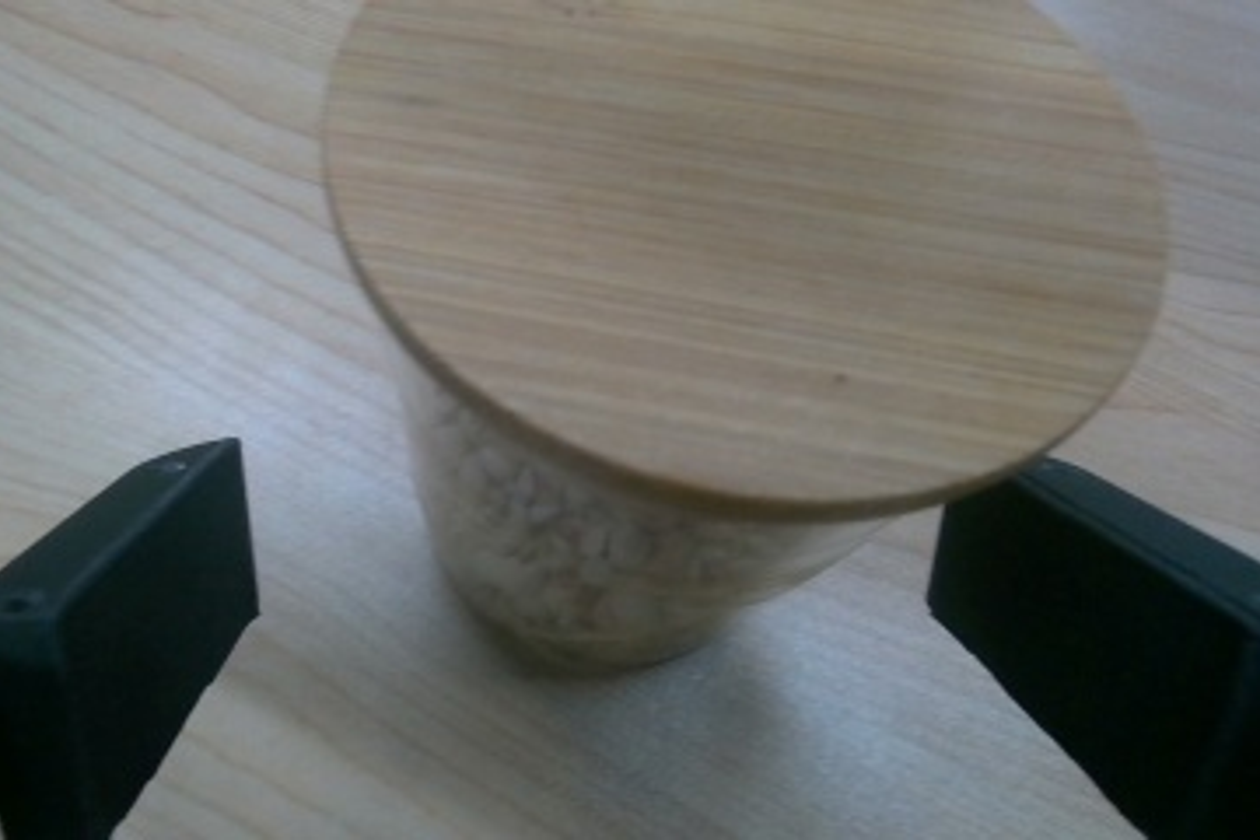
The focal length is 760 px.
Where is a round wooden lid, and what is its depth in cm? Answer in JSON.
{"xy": [757, 236], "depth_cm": 5.6}
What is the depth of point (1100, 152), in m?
0.061
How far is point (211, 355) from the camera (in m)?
0.152
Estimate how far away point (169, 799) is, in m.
0.118
